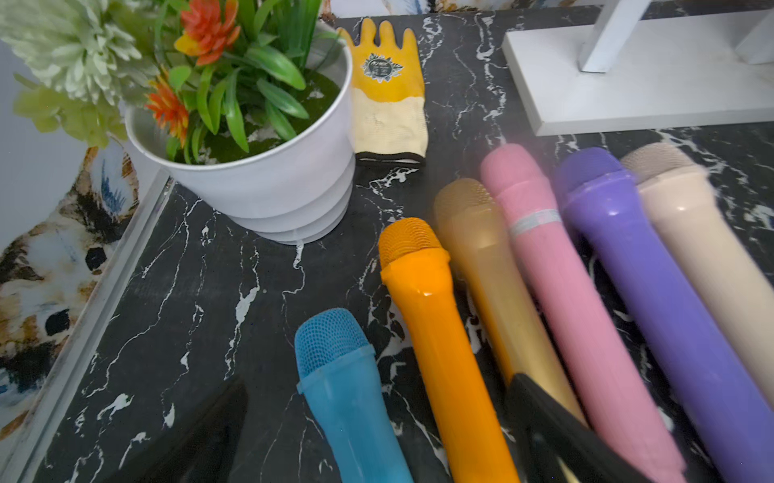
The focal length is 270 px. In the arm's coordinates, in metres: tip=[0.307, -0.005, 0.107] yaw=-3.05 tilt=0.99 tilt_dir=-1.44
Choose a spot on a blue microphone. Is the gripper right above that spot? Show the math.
Blue microphone: pixel (347, 397)
Where the gripper would land: (385, 394)
Offset right in the image ≈ -0.020 m
Offset up in the image ≈ -0.001 m
Image right, in the arm's axes = (cos(yaw), sin(yaw)) = (cos(-3.05), sin(-3.05)) = (-0.996, -0.091)
Image up, in the arm's axes = (-sin(yaw), cos(yaw)) = (0.091, -0.996)
Move = offset right * image right + offset up * image up = -0.020 * (-0.996, -0.091) + (-0.001) * (0.091, -0.996) = (0.020, 0.003) m
New position = tip + move = (0.307, -0.005) + (0.020, 0.003) = (0.327, -0.002) m
Distance to move = sqrt(0.020^2 + 0.003^2) = 0.02022 m
Lined up (within 0.02 m)? 0.02022 >= 0.02, so no
